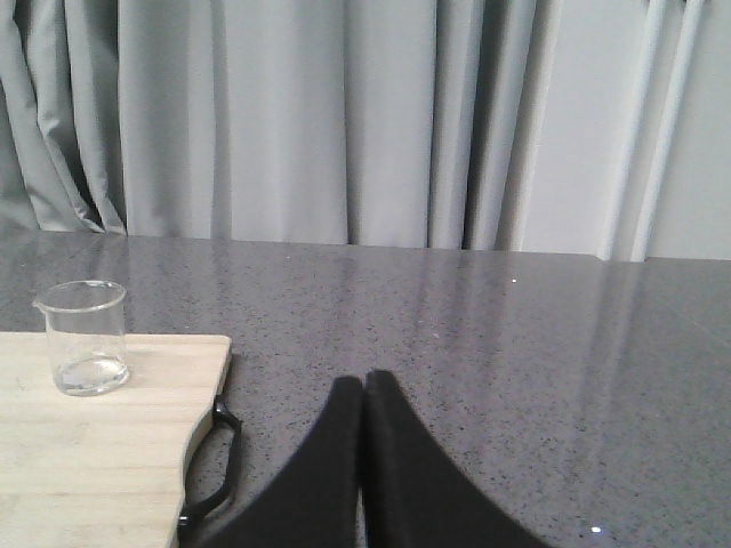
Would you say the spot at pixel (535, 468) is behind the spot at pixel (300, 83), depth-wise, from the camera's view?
no

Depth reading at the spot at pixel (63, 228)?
74.3 centimeters

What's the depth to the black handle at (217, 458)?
33.6 centimeters

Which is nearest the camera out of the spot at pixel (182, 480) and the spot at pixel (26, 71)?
the spot at pixel (182, 480)

